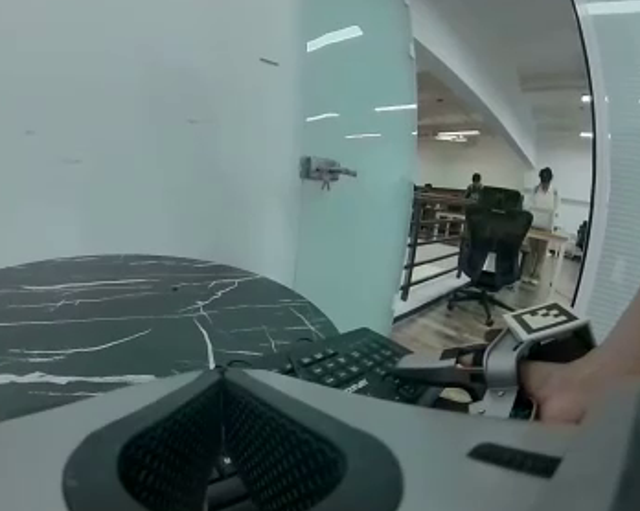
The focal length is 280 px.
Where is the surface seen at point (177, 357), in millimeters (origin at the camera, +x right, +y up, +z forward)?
(-175, -137, 316)

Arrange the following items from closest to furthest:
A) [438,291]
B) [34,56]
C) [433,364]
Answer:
[433,364] → [34,56] → [438,291]

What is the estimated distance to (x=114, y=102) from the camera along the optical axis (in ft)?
1.860

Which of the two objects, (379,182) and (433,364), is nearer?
(433,364)

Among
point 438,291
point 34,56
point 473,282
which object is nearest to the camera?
point 34,56

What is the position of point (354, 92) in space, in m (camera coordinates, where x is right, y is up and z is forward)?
(0.186, 0.708, 1.166)

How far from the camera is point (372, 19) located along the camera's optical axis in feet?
3.864

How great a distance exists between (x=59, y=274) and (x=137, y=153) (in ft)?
1.362

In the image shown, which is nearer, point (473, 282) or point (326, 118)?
point (326, 118)

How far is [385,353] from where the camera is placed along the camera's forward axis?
35.9cm

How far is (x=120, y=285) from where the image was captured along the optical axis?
479mm

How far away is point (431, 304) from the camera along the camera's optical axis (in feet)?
9.170

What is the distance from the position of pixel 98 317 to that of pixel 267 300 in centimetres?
32.0

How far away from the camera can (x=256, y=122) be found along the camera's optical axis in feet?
2.979

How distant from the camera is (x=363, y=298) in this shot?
4.626 feet

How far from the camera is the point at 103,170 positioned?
589 mm

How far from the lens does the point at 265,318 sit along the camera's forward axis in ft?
1.551

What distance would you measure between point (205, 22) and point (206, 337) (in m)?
0.970

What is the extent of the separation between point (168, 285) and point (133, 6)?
2.809ft

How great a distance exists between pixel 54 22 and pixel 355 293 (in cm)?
151.8

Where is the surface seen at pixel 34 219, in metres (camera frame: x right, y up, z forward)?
(-0.739, 0.090, 0.472)

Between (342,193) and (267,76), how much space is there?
534mm

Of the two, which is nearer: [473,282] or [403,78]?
[403,78]
